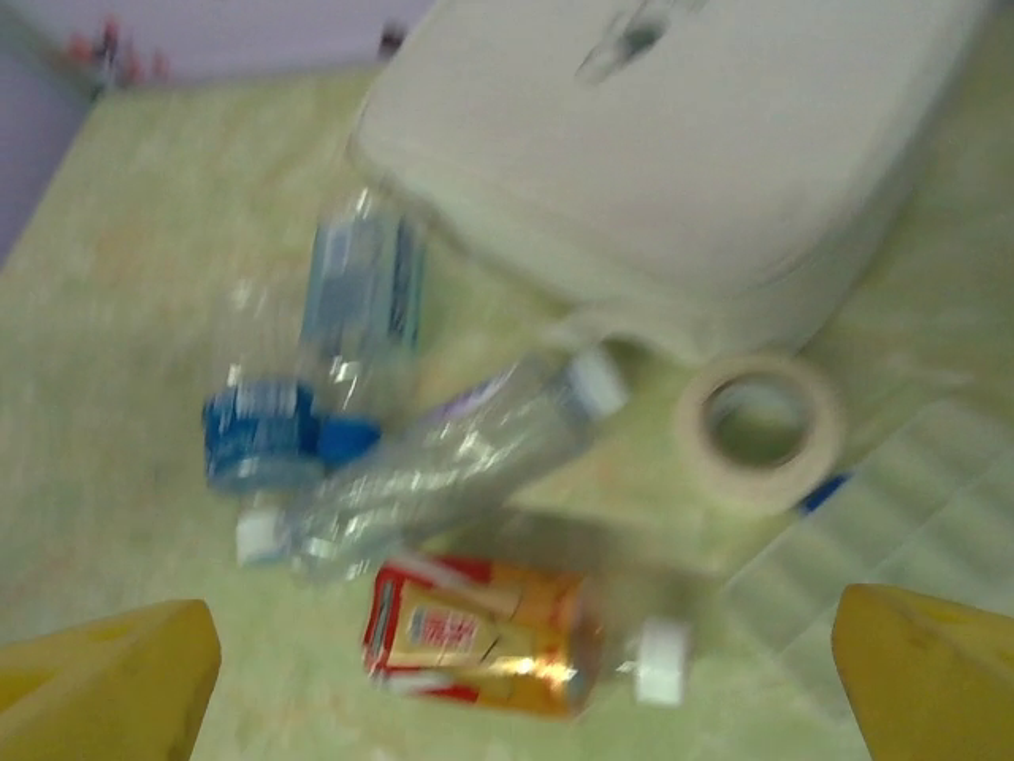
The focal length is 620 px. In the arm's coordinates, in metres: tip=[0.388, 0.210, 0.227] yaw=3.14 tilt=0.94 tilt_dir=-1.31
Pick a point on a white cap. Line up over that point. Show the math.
White cap: at (663, 650)
Where the gripper would land: (672, 657)
Gap right in the picture ≈ -0.004 m
Gap up in the picture ≈ 0.003 m
Picture right, in the arm's axes = (cos(yaw), sin(yaw)) = (cos(3.14), sin(3.14)) = (-1.000, 0.002)
Picture up, in the arm's axes = (-sin(yaw), cos(yaw)) = (-0.002, -1.000)
Move = gap right × picture right + gap up × picture up = -0.004 × (-1.000, 0.002) + 0.003 × (-0.002, -1.000) = (0.004, -0.003) m
New position = tip + move = (0.388, 0.210) + (0.004, -0.003) = (0.392, 0.207) m
Length of the move = √(0.004² + (-0.003)²) = 0.005 m
Lined up before moving (within 0.02 m)? 0.005 < 0.02, so yes
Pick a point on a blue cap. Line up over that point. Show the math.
Blue cap: at (346, 439)
Where the gripper would land: (672, 657)
Gap right in the picture ≈ -0.152 m
Gap up in the picture ≈ 0.109 m
Picture right, in the arm's axes = (cos(yaw), sin(yaw)) = (cos(3.14), sin(3.14)) = (-1.000, 0.002)
Picture up, in the arm's axes = (-sin(yaw), cos(yaw)) = (-0.002, -1.000)
Move = gap right × picture right + gap up × picture up = -0.152 × (-1.000, 0.002) + 0.109 × (-0.002, -1.000) = (0.152, -0.109) m
New position = tip + move = (0.388, 0.210) + (0.152, -0.109) = (0.540, 0.101) m
Length of the move = √(0.152² + (-0.109)²) = 0.187 m
Lined up before moving (within 0.02 m)? 0.187 ≥ 0.02, so no
